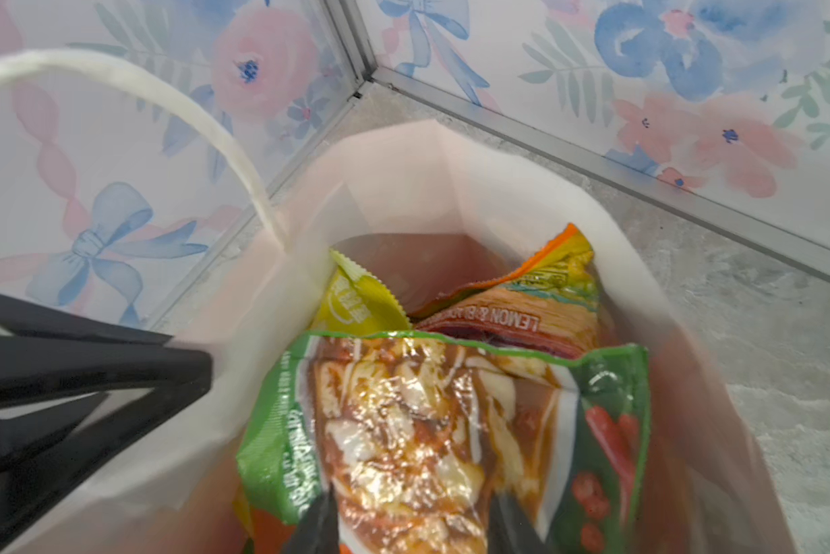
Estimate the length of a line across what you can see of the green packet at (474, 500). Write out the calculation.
Real span ~ 13.4 cm
Endpoints: (244, 485), (635, 511)
Span in the image = sqrt((635 - 244)**2 + (511 - 485)**2) = 392 px
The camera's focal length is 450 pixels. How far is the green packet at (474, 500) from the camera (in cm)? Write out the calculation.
Distance = focal length * real span / span in the image = 450 * 13.4 / 392 = 15.4 cm
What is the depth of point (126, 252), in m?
0.518
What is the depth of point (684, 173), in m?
0.425
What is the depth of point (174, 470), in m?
0.174
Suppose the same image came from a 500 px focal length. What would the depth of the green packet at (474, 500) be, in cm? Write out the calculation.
Distance = focal length * real span / span in the image = 500 * 13.4 / 392 = 17.1 cm
